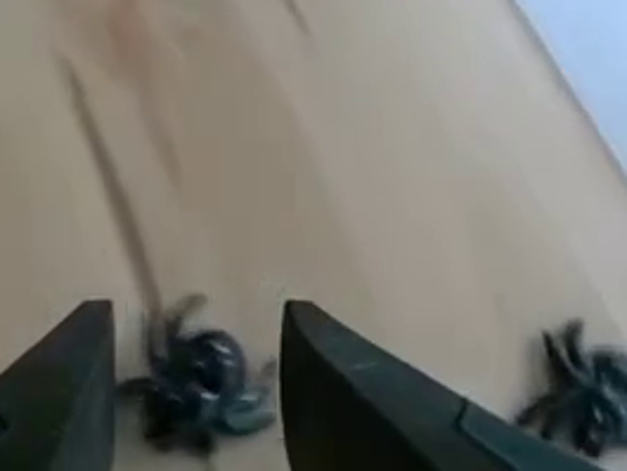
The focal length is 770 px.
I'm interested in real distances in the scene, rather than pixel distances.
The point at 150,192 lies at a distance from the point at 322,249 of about 3 cm.
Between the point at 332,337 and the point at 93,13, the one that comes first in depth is the point at 332,337.
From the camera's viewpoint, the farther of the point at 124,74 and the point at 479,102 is the point at 479,102.
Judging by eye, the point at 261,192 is 15 cm from the camera.
